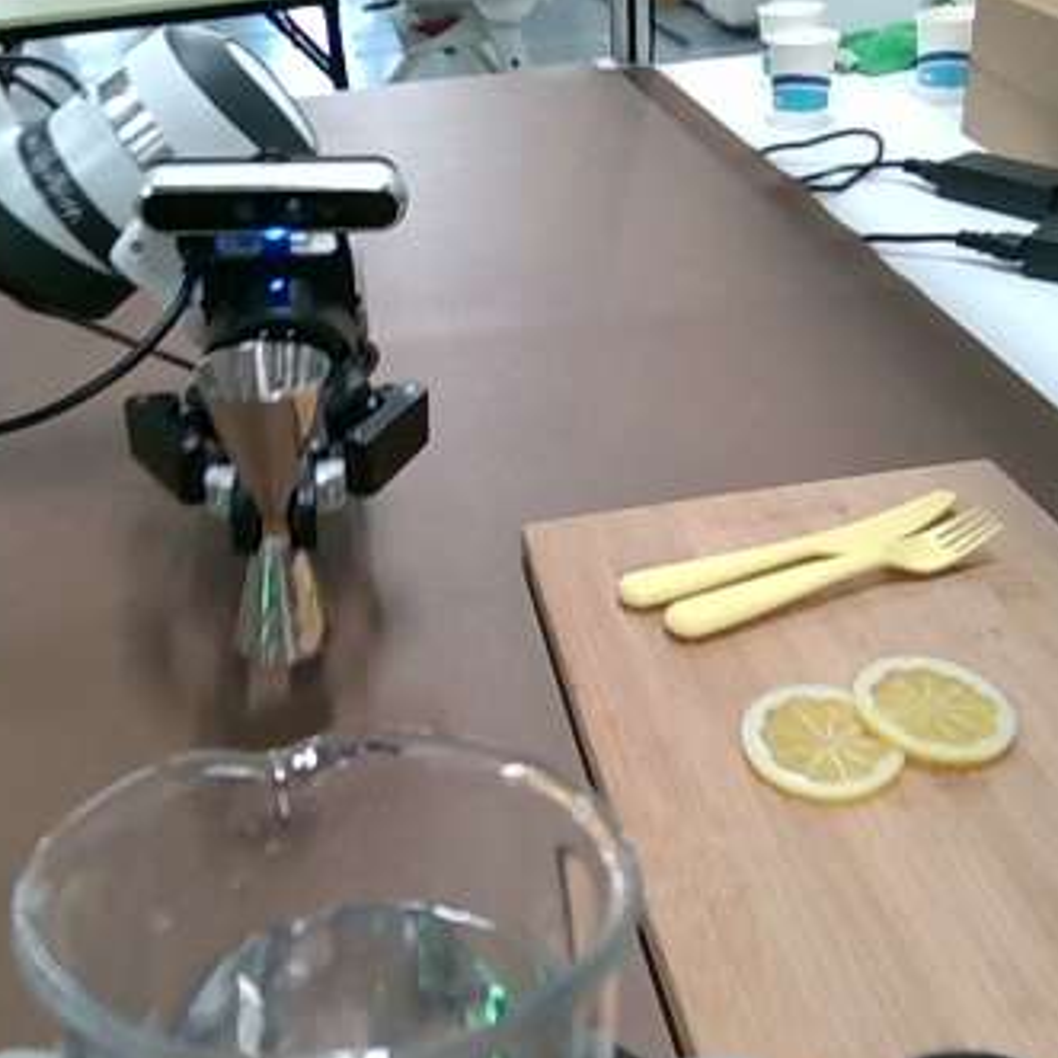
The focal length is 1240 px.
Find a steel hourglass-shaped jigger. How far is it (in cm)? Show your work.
Location: (260, 388)
Endpoints: (262, 340), (262, 663)
Size in pixels = 663 - 340 = 323 px
Physical size ≈ 13.2 cm
Depth = focal length · physical size / size in pixels = 1240 · 13.2 / 323 = 50.7 cm
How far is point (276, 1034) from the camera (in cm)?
13.3
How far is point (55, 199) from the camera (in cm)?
55.6
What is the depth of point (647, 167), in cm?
113.0
